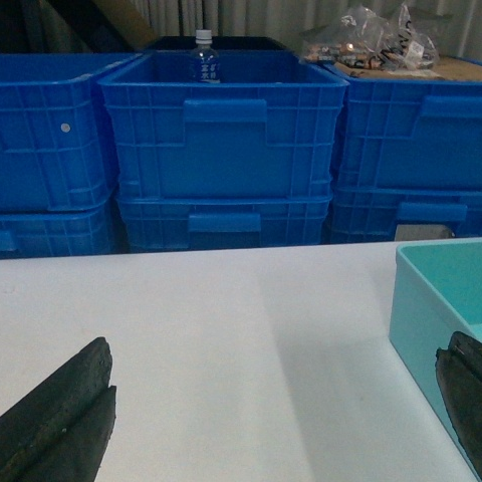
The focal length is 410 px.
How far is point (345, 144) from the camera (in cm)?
58.9
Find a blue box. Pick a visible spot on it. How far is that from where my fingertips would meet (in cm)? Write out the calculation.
Where the fingertips would meet: pixel (278, 343), depth: about 10.0 cm
Blue box: pixel (182, 225), depth: about 59.2 cm
Forward = object depth - fingertip depth = 59.2 - 10.0 = 49.2 cm
Right of the fingertips: about -9.8 cm
Down from the fingertips: about -6.2 cm
Total distance = sqrt(forward^2 + right^2 + down^2) = sqrt(49.2^2 + (-9.8)^2 + (-6.2)^2) = 50.5 cm
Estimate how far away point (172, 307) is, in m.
0.45
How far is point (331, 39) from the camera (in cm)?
73.2
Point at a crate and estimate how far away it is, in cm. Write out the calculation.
Pixel: (251, 135)
Edge pixels: (113, 126), (334, 123)
Span in the image = sqrt((334 - 113)^2 + (126 - 123)^2) = 221 px
True span: about 28.6 cm
Depth = focal length * true span / span in the image = 410 * 28.6 / 221 = 53.1 cm
